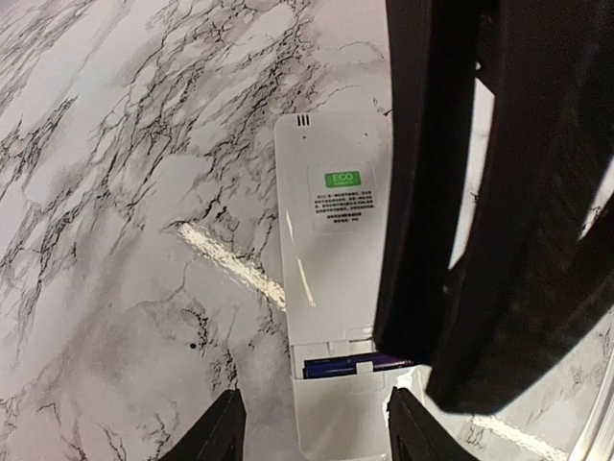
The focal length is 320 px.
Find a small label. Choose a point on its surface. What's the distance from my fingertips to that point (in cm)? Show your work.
Where the fingertips would meet: at (316, 405), depth ≈ 9.3 cm
Small label: at (346, 178), depth ≈ 13.4 cm
Forward = object depth − fingertip depth = 13.4 − 9.3 = 4.1 cm
Right of the fingertips ≈ 1.3 cm
Down from the fingertips ≈ -7.8 cm
Distance = √(forward² + right² + down²) = √(4.1² + 1.3² + (-7.8)²) = 8.9 cm
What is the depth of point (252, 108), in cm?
16.4
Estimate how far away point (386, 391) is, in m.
0.114
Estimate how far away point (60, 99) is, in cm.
16.8
